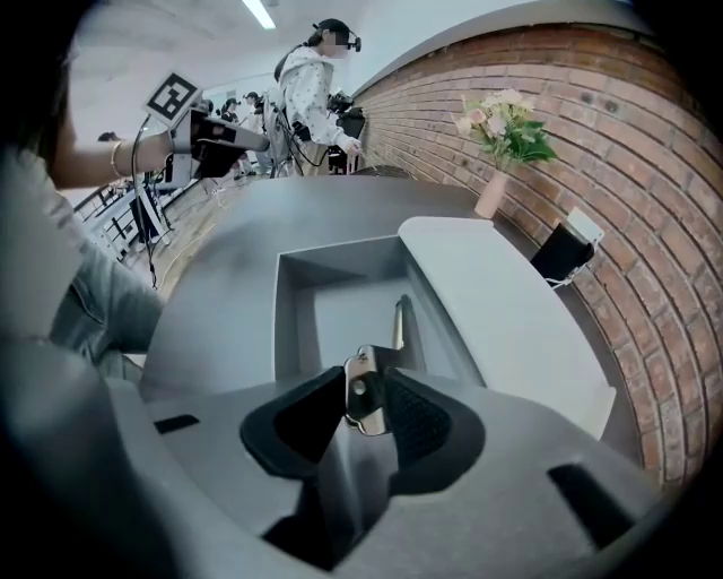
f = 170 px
Locate any container with one point. If something is missing from the image, reply null. Answer: (292, 305)
how far between point (379, 319) and point (430, 240) Answer: about 93 millimeters
